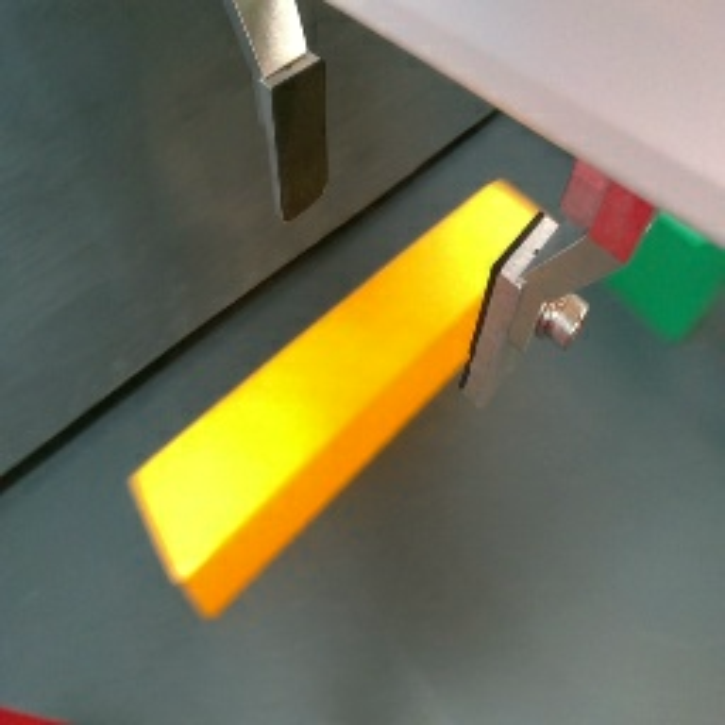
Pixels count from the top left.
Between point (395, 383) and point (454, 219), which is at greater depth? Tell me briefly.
Farther: point (454, 219)
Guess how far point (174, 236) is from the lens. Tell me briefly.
The camera is 8.5 inches from point (174, 236).
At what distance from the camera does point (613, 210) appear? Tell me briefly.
Depth: 3.4 inches.
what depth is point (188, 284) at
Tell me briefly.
Depth: 8.7 inches.
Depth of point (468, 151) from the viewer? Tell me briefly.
Estimated at 12.1 inches.
